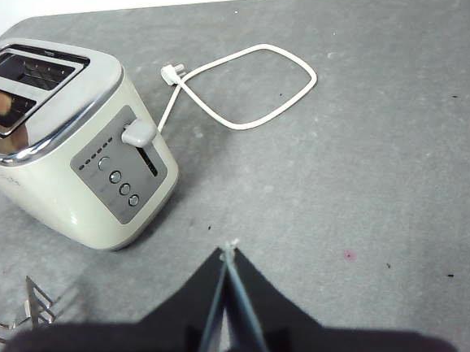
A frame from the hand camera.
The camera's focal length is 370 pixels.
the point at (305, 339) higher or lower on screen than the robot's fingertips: Lower.
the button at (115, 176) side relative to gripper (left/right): Left.
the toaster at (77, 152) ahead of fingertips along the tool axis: 0.204 metres.
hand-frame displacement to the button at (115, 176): Left: 0.119 metres; down: 0.057 metres; forward: 0.236 metres.
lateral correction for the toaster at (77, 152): Left.
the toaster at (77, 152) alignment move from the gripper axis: Left: 0.140 metres; down: 0.021 metres.
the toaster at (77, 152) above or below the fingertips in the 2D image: Above.
